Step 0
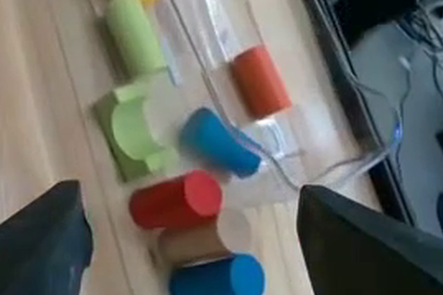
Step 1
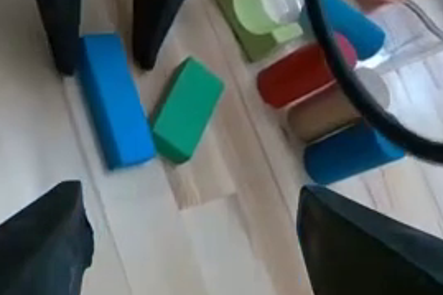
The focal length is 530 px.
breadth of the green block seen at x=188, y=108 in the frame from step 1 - 32 millimetres
